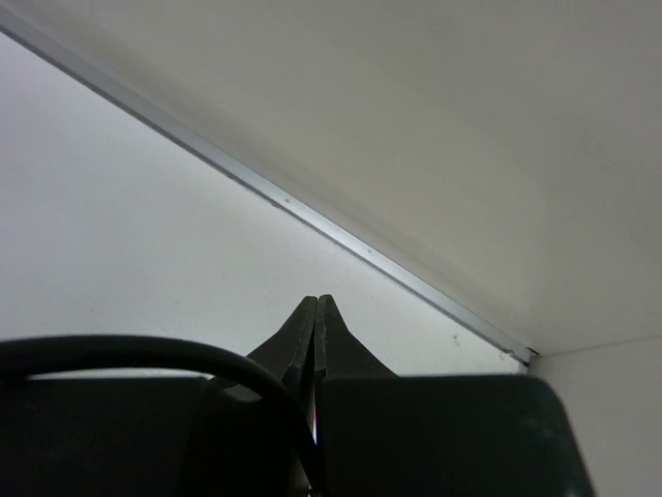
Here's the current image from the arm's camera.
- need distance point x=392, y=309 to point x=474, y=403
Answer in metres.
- approximately 0.505 m
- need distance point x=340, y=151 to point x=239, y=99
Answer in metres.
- approximately 0.128 m
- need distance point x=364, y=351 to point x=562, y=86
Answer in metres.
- approximately 0.306 m
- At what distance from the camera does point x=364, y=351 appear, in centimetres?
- approximately 9.2 cm
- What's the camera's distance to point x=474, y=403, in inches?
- approximately 1.3 in
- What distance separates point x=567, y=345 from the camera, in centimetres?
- approximately 57.3 cm
